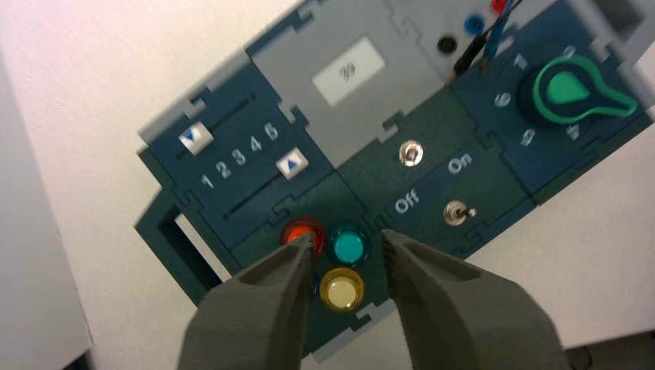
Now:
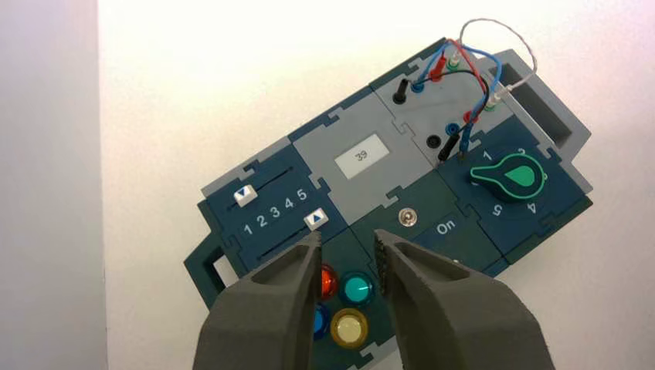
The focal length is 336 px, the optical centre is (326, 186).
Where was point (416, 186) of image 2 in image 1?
[422, 111]
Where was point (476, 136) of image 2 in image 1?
[507, 33]
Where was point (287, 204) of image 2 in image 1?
[253, 145]
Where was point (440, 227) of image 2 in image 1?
[453, 163]
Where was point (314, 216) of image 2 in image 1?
[289, 161]
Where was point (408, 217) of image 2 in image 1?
[412, 153]
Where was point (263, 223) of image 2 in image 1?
[226, 173]
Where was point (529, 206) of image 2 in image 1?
[570, 130]
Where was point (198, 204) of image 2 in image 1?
[139, 154]
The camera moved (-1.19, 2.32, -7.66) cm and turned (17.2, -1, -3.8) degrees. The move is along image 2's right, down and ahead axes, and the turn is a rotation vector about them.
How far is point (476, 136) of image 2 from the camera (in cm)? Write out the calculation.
In image 1: (507, 33)
Lens distortion: small
Corrected for the turn = (507, 33) rotated by (-17.2, 1, 3.8) degrees = (506, 153)
Parallax in x = 506 − 476 = 30 px
Pixels from centre = 506 − 326 = 180 px
Depth = (focal length × move right − pixels from centre × move ahead) ÷ parallax = (336 × (-1.19) − 180 × (-7.66)) ÷ 30 = (-399.84 − (-1378.8)) ÷ 30 = 978.96 ÷ 30 = 32.6 cm
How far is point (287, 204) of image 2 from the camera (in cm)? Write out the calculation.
In image 1: (253, 145)
Lens distortion: small
Corrected for the turn = (253, 145) rotated by (-17.2, 1, 3.8) degrees = (258, 242)
Parallax in y = 242 − 204 = 38 px
Pixels from centre = 242 − 186 = 56 px
Depth = (focal length × move down − pixels from centre × move ahead) ÷ parallax = (336 × 2.32 − 56 × (-7.66)) ÷ 38 = (779.52 − (-428.96)) ÷ 38 = 1208.48 ÷ 38 = 31.8 cm
